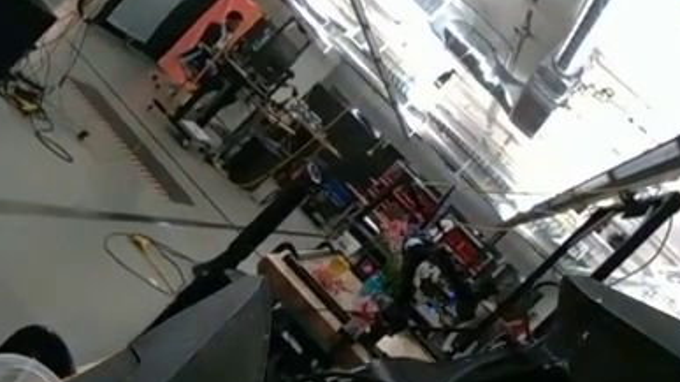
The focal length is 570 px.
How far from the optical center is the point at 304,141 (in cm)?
536.0

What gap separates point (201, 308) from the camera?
0.090 metres

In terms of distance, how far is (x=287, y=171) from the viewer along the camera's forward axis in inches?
215.79

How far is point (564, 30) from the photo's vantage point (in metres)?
4.010

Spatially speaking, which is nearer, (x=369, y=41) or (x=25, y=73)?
(x=25, y=73)

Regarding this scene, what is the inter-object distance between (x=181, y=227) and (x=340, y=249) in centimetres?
159.2

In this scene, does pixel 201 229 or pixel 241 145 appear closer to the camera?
pixel 201 229

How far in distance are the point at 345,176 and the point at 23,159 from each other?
109.48 inches

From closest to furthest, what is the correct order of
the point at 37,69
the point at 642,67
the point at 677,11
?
the point at 677,11 → the point at 642,67 → the point at 37,69

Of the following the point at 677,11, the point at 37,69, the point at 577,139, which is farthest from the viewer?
the point at 577,139

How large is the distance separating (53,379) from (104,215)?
300.1cm

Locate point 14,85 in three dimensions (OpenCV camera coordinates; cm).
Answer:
(-198.5, -64.2, 358.6)

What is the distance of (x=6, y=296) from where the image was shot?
2.057 meters

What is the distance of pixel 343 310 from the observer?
1902mm

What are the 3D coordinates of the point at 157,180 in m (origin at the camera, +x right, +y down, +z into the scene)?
(-1.345, -0.074, 4.286)

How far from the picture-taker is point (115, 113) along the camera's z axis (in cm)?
478.2

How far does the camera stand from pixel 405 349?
2.097 m

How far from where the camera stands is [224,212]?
4.928 m

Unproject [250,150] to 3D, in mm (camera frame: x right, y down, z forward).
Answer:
(-849, -382, 5520)

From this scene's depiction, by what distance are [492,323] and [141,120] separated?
3834mm

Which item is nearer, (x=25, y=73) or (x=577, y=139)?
(x=25, y=73)

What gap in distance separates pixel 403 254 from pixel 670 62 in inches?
78.29

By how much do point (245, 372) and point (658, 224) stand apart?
1864 millimetres
